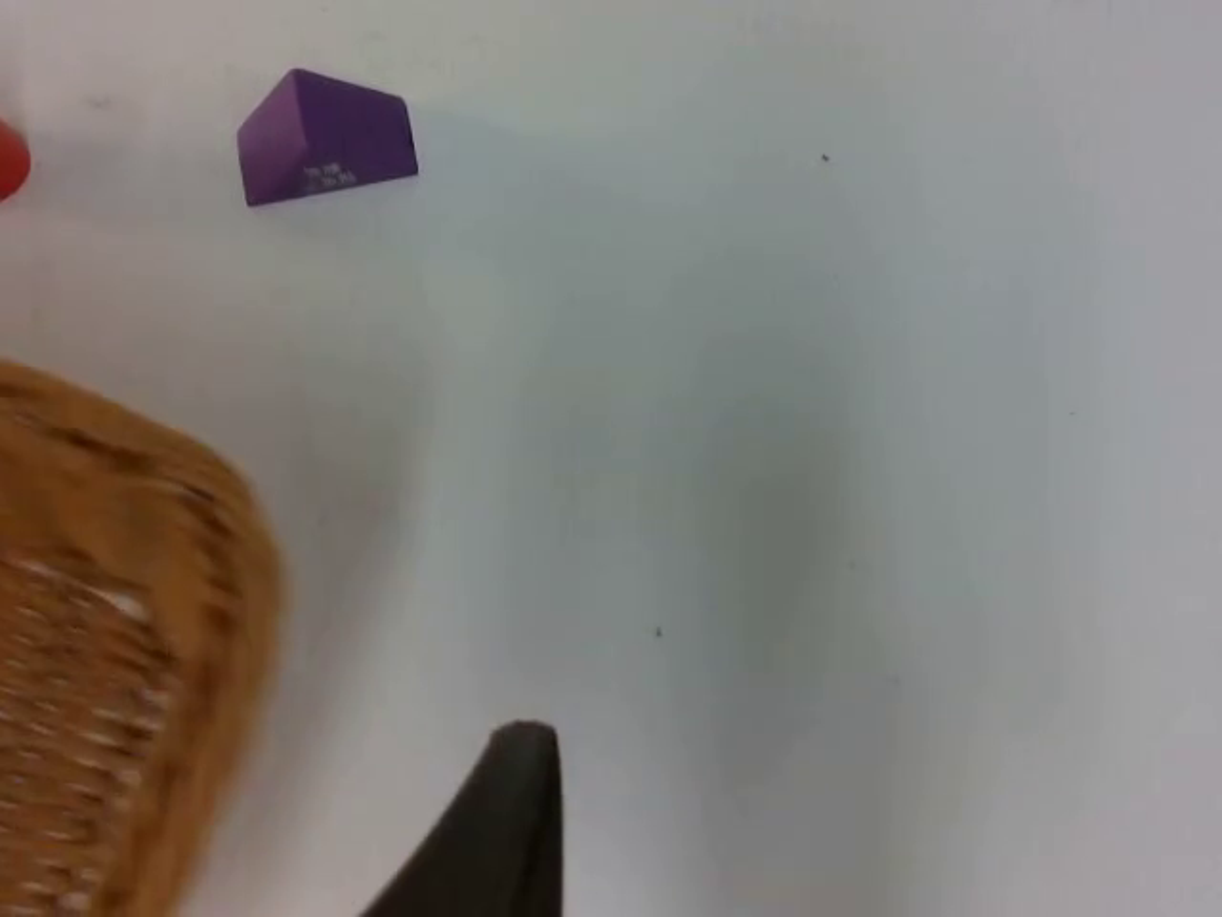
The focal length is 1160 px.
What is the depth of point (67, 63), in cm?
41.1
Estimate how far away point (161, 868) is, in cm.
33.9
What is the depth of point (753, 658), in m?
0.355
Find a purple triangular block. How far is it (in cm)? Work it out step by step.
Pixel: (327, 134)
Endpoints: (236, 145), (407, 113)
Size in pixels = sqrt((407 - 236)^2 + (145 - 113)^2) = 174 px
Actual size: about 5.9 cm
Depth = focal length * actual size / size in pixels = 1160 * 5.9 / 174 = 39.3 cm
